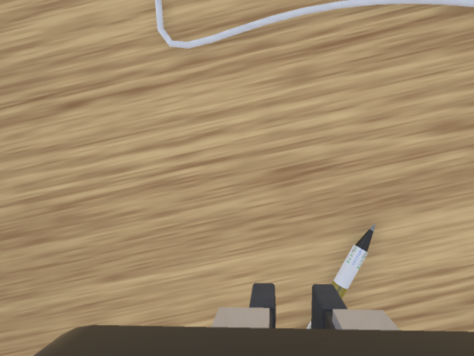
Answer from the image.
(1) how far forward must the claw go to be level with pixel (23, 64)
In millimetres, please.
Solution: 106
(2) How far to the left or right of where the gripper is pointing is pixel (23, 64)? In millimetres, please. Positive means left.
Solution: +176
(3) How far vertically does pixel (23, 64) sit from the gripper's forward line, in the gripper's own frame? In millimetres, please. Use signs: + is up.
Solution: +132
